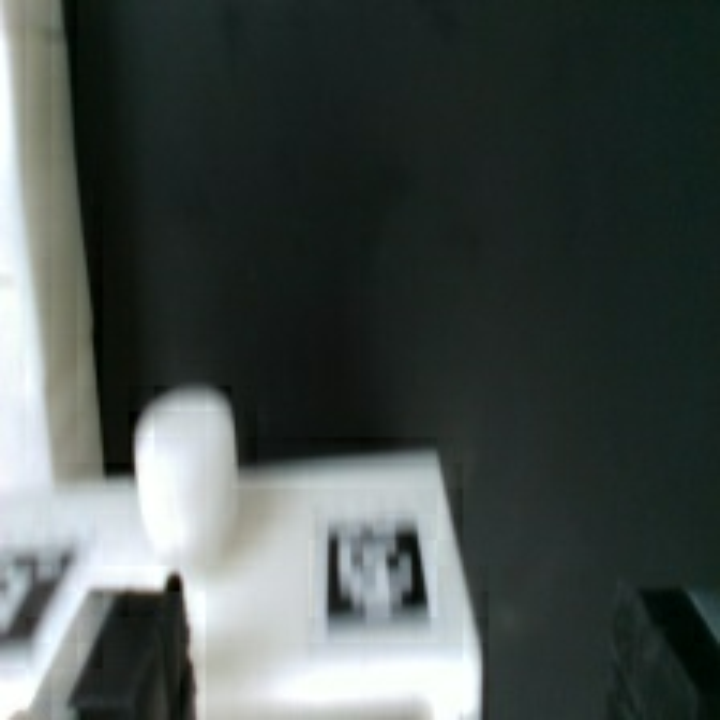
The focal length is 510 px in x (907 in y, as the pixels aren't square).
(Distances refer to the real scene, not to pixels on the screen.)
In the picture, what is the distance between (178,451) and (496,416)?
0.119 metres

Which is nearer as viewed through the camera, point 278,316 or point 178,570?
point 178,570

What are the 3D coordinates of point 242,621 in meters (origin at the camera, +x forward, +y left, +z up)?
(0.098, 0.024, -0.029)

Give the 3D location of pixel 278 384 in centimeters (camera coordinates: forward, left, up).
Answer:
(17.8, 3.1, -0.6)

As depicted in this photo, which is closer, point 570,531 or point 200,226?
point 200,226

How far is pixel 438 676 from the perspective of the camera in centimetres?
9.0

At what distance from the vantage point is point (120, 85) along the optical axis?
0.159 metres

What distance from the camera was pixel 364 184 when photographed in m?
0.167

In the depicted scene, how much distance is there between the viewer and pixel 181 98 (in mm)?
161

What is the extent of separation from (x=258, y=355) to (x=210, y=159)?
4.0 centimetres

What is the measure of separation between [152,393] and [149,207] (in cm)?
3.7

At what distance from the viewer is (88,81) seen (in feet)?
0.521

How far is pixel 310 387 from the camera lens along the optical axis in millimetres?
179

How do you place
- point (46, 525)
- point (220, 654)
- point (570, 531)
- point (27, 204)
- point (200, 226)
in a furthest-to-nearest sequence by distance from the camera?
point (570, 531) > point (200, 226) > point (27, 204) > point (46, 525) > point (220, 654)

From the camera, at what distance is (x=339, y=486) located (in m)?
0.123

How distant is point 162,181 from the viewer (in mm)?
165

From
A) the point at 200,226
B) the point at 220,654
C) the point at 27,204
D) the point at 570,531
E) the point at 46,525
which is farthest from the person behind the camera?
the point at 570,531

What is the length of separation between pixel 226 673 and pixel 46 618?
0.039m

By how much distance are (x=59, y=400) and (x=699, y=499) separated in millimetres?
223

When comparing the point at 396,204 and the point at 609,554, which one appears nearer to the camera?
the point at 396,204

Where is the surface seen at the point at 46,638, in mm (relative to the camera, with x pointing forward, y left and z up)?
(98, 61, -31)

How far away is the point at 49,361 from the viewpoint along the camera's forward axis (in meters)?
0.147

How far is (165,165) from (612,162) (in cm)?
14.7
